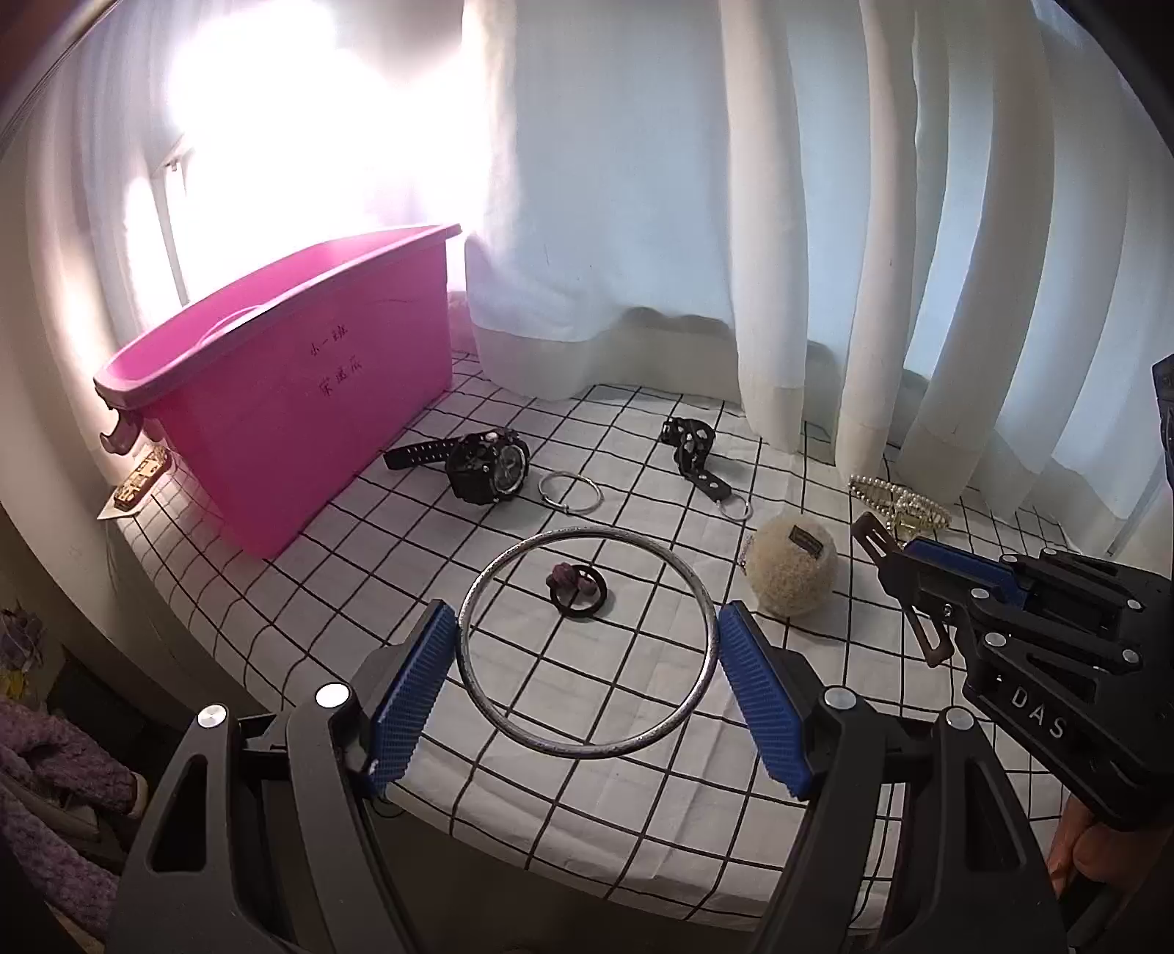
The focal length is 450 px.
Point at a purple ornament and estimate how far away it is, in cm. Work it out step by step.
Position in the image: (578, 585)
Edge pixels: (549, 590), (607, 590)
Size in pixels = 607 - 549 = 58 px
Real size ≈ 3.8 cm
Distance from the camera = focal length * real size / size in pixels = 450 * 3.8 / 58 = 29.5 cm
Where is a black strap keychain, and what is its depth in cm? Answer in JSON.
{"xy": [694, 453], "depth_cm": 37.4}
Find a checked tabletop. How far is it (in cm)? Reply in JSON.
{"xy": [353, 558], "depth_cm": 31.0}
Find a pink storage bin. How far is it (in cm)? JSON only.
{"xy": [309, 412], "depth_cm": 29.6}
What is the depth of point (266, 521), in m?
0.287
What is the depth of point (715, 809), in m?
0.185
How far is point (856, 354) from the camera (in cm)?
30.3
